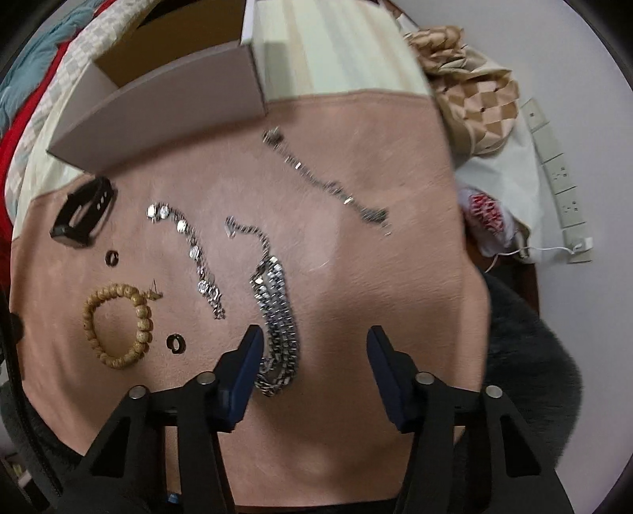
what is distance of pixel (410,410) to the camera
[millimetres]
65
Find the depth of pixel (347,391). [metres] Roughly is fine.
0.14
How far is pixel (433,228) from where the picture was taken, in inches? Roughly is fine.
6
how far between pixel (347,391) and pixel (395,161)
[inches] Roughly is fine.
6
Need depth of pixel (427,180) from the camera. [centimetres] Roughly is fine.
15
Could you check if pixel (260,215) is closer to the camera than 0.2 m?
Yes
